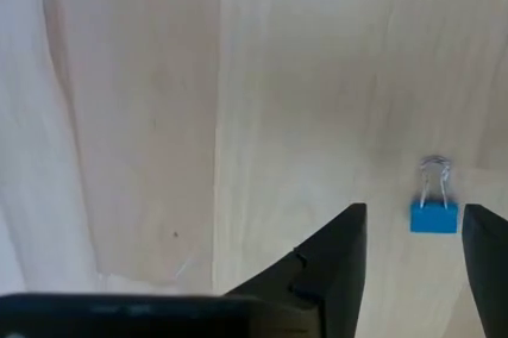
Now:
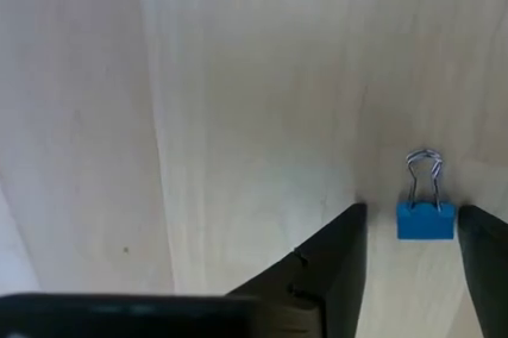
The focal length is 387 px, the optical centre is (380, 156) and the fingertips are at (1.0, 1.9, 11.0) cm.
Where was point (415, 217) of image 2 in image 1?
[426, 213]
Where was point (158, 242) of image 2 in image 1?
[205, 231]
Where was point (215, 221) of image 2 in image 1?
[256, 215]
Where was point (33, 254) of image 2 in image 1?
[97, 237]
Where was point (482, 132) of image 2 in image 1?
[484, 140]
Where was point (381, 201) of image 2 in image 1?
[396, 200]
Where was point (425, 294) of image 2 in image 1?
[430, 284]
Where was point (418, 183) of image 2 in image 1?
[429, 185]
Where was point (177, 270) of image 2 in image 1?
[217, 257]
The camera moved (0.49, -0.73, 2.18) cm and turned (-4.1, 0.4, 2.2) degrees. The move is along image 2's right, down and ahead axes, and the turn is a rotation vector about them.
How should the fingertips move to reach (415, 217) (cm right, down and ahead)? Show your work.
Same point in image 1: (426, 213)
Lens distortion: small
Corrected for the turn = (426, 213) rotated by (4.1, -0.4, -2.2) degrees = (425, 183)
Parallax in y = 183 − 217 = -34 px
Pixels from centre = 183 − 156 = 27 px
Depth = (focal length × move down − pixels from centre × move ahead) ÷ parallax = (387 × (-0.73) − 27 × 2.18) ÷ (-34) = (-282.51 − 58.86) ÷ (-34) = -341.37 ÷ (-34) = 10.0 cm
Right of the camera = (x − centre x) × depth ÷ focal length = (415 − 380) × 10.0 ÷ 387 = 0.9 cm
Down from the camera = (y − centre y) × depth ÷ focal length = (217 − 156) × 10.0 ÷ 387 = 1.6 cm
From the fingertips = (right, down, depth) − fingertips = (0.9, 1.6, 10.0) − (1.0, 1.9, 11.0) = (-0.1, -0.3, -1.0) cm
Between the fingers? yes
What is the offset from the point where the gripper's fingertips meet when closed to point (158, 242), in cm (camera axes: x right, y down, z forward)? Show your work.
Same point in image 1: (205, 231)
Lens distortion: small
Corrected for the turn = (205, 231) rotated by (4.1, -0.4, -2.2) degrees = (206, 209)
Parallax in x = 206 − 158 = 48 px
Pixels from centre = 206 − 380 = -174 px
Depth = (focal length × move right − pixels from centre × move ahead) ÷ parallax = (387 × 0.49 − (-174) × 2.18) ÷ 48 = (189.63 − (-379.32)) ÷ 48 = 568.95 ÷ 48 = 11.9 cm
Right of the camera = (x − centre x) × depth ÷ focal length = (158 − 380) × 11.9 ÷ 387 = -6.8 cm
Down from the camera = (y − centre y) × depth ÷ focal length = (242 − 156) × 11.9 ÷ 387 = 2.6 cm
From the fingertips = (right, down, depth) − fingertips = (-6.8, 2.6, 11.9) − (1.0, 1.9, 11.0) = (-7.8, 0.7, 0.9) cm
Between the fingers? no
